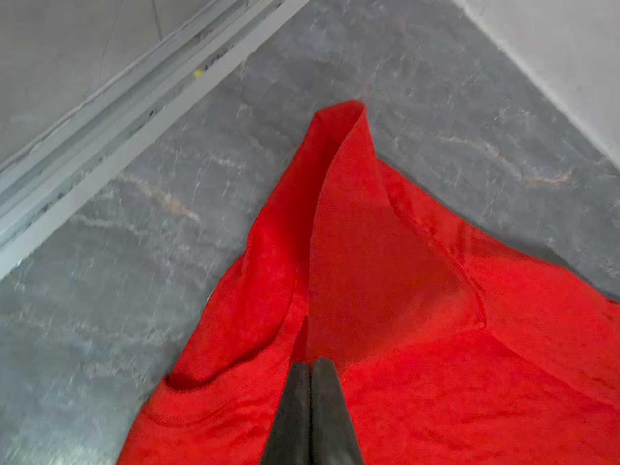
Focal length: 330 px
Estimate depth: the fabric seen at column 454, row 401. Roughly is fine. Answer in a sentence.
Seen from the camera, the fabric seen at column 454, row 401 lies at a depth of 31 centimetres.

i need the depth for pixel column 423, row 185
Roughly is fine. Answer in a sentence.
Pixel column 423, row 185 lies at roughly 33 centimetres from the camera.

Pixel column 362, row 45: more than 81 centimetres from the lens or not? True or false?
false

